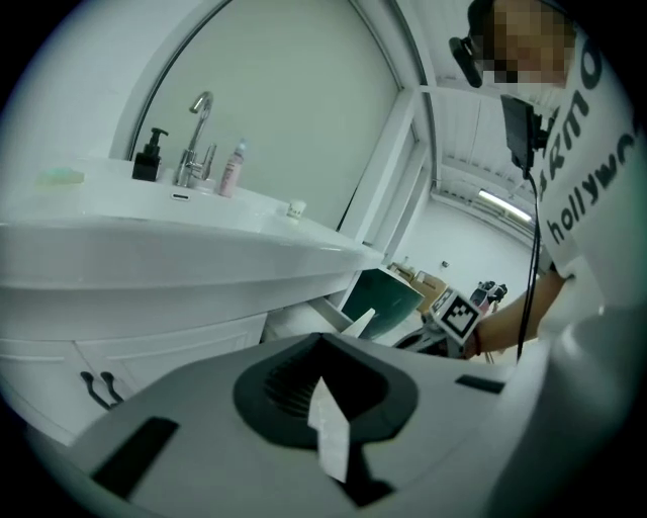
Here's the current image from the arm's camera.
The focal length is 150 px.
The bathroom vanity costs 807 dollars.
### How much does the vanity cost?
807 dollars

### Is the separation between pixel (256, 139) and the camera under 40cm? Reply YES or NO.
NO

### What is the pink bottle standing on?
It is standing on a white sink counter.

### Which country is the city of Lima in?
Peru

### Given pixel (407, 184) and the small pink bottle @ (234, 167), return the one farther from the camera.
Pixel (407, 184)

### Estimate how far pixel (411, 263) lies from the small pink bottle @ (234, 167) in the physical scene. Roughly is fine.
405cm

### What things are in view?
Sink, tap, black pump bottle, pink bottle, mirror, cabinet, person

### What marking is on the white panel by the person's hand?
It has a black and white square marker pattern.

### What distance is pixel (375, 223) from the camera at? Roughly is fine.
201cm

